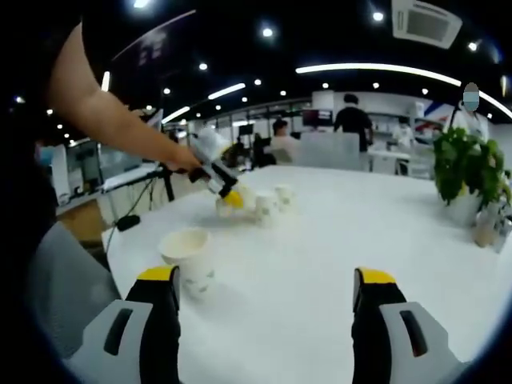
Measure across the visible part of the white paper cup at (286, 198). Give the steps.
Actual size ~ 7.2 cm
Edge pixels: (283, 185), (289, 210)
Size in the image = sqrt((289 - 283)**2 + (210 - 185)**2) = 26 px
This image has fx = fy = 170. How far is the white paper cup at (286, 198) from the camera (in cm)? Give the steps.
Depth = focal length * actual size / size in the image = 170 * 7.2 / 26 = 47.1 cm
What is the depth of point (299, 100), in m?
4.990
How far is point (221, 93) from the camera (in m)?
4.103
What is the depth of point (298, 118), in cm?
518.6
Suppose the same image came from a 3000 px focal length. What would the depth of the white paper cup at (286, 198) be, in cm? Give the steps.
Depth = focal length * actual size / size in the image = 3000 * 7.2 / 26 = 830.8 cm
